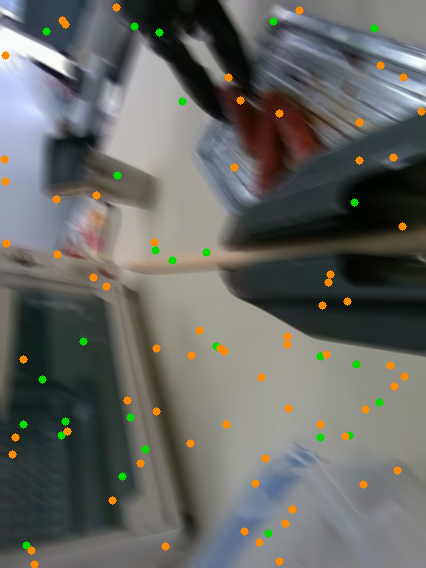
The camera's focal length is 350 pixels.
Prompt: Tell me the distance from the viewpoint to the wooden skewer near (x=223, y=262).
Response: 9.9 centimetres

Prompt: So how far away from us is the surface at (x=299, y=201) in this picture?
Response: 6.6 centimetres

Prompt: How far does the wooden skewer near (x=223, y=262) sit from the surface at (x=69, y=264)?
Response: 37.2 centimetres

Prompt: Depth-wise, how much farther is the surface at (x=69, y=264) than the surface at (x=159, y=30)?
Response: 15.3 centimetres

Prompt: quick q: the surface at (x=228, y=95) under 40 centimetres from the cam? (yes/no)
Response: yes

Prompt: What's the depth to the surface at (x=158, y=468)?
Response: 31.4 centimetres

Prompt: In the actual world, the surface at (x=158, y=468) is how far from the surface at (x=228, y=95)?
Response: 33.8 centimetres

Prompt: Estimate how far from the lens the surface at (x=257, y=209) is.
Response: 7.6 centimetres

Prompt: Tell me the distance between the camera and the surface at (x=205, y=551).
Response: 21.0 centimetres

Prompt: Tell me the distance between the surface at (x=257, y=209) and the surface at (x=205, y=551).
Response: 22.2 centimetres

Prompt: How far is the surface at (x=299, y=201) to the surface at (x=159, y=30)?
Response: 28.2 centimetres

